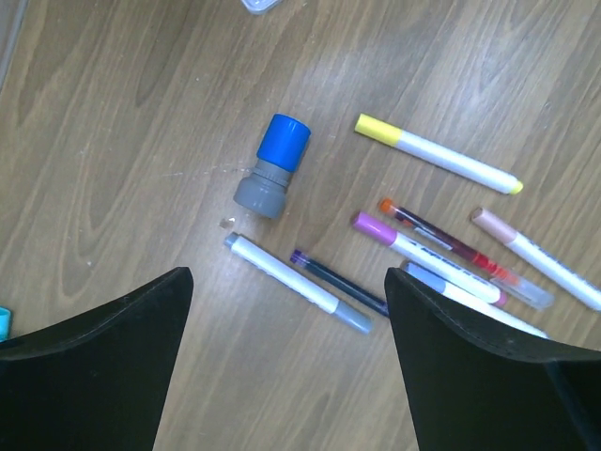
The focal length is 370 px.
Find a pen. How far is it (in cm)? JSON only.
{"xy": [238, 244], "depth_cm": 25.9}
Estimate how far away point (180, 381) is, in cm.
28.5
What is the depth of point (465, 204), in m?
0.263
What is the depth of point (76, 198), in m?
0.267
